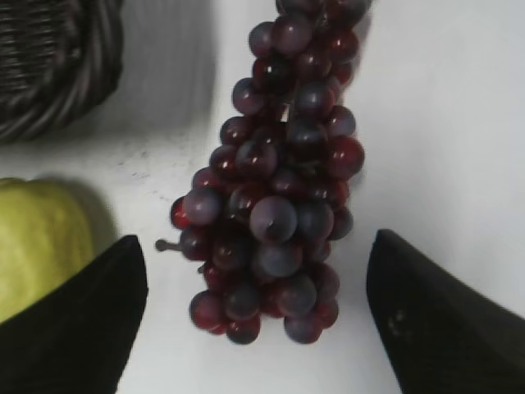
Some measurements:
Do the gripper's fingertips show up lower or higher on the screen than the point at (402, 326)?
higher

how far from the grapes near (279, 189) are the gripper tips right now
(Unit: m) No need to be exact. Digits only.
0.05

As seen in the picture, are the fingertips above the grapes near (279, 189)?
no

